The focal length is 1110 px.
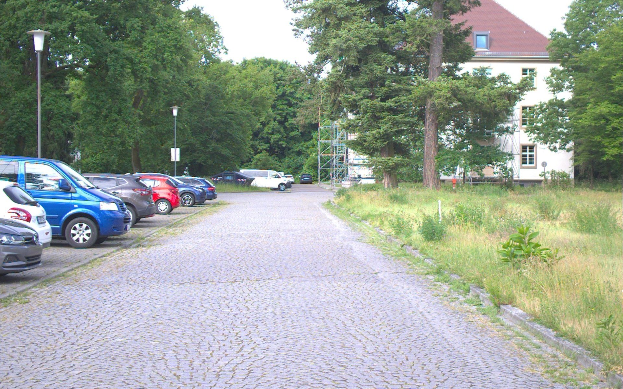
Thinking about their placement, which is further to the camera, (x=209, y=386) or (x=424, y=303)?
(x=424, y=303)

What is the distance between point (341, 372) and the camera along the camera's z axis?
8452 mm

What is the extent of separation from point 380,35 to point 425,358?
55374 millimetres

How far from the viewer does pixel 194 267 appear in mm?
18110

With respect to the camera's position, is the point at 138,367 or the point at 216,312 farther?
the point at 216,312

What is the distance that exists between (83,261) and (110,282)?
4.63 m

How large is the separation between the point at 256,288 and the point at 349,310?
2.52m

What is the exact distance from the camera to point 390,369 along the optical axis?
28.6 feet

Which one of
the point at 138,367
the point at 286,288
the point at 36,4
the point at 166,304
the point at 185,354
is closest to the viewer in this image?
the point at 138,367

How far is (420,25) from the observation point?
2405 inches

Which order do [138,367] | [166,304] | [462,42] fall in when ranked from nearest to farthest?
[138,367] < [166,304] < [462,42]

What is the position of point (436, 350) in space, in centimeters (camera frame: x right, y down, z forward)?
(111, 139, 974)

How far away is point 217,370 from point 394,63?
5657 cm

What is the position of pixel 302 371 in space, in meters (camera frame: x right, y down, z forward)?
(-0.06, 1.38, 8.51)

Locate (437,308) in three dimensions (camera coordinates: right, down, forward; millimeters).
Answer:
(1527, 1387, 13209)

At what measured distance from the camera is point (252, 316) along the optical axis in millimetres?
11801

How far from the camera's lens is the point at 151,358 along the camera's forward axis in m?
9.24

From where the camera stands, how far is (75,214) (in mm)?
23798

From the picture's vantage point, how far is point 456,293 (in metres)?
15.0

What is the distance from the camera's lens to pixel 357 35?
6214 cm

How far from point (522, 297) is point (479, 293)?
2022 millimetres

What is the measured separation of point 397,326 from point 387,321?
257 millimetres

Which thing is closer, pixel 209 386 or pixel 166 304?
pixel 209 386
